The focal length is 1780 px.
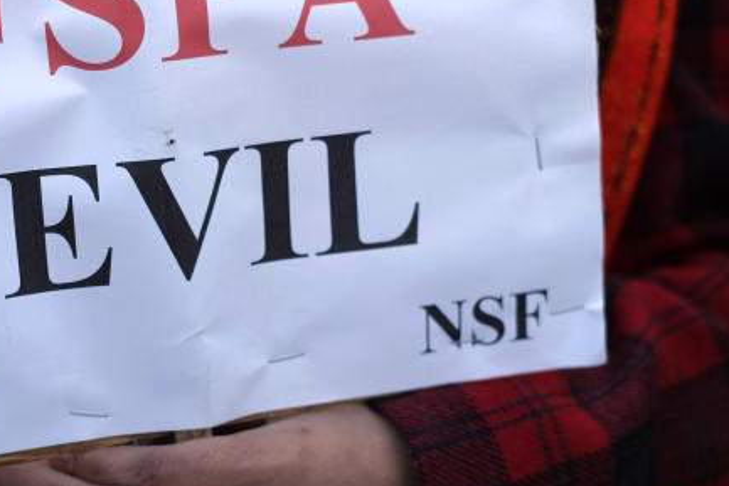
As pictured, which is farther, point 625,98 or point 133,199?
point 625,98

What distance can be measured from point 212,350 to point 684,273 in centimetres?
42

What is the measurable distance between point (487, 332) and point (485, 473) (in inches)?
3.8

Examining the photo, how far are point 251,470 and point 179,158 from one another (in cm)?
21

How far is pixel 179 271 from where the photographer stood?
1.13m

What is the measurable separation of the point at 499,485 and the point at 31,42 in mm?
442

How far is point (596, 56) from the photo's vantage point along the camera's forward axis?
1.25m

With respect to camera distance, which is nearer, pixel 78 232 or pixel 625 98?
pixel 78 232

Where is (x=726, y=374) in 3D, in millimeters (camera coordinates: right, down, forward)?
(266, 97, 1353)

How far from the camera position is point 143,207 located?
1.11 metres

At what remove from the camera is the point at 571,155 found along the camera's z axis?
48.5 inches

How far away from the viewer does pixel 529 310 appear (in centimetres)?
125

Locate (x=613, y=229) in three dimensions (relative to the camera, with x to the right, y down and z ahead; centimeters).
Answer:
(19, -1, 137)

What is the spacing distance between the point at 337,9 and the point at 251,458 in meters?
0.30

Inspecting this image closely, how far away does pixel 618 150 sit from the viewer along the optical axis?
1352mm

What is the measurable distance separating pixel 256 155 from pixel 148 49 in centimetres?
10

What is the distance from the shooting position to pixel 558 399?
1.29 m

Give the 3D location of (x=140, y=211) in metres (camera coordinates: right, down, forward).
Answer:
(-0.14, -0.02, 1.11)

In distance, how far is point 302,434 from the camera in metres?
1.20

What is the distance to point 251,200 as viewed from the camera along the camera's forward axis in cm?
114
